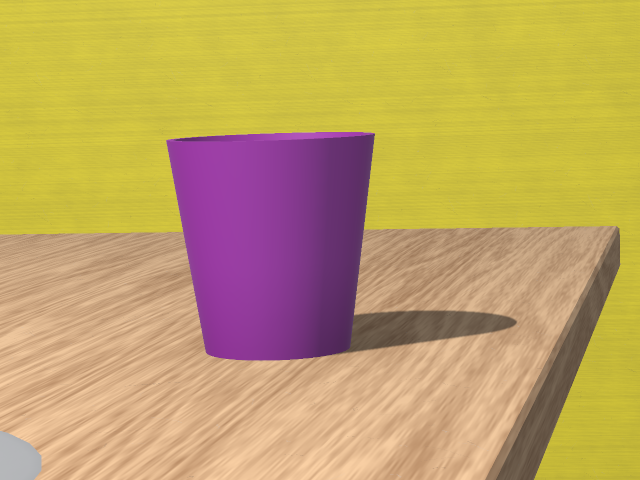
Query: Which one is closer up, the cup @ (274,238) or the point at (557,44)?
Result: The cup @ (274,238) is closer.
Query: Tell me how far into the scene the point at (618,368) sits, measured from the camera. (in feet) A rough figure will do.
Result: That's 11 feet.
Query: From this vantage point, how far off is the point at (285,273)? (in feet) A rough figure will do.
Result: About 2 feet from the camera.
Query: Is the point at (483,29) or is the point at (326,289) the farther one from the camera?
Result: The point at (483,29) sits farther back.
Query: From this vantage point, how far off is the point at (189,125)? (in feet) A rough figure will do.
Result: 11 feet or so.
Query: Let me check the distance from the cup @ (274,238) to the point at (557,44). (in feet) A rough figure will do.
Result: Roughly 8 feet.
Query: How far apart, point to point, are the point at (326,289) and the point at (618,368)? (in feet) A rough figure will do.
Result: Approximately 9 feet.
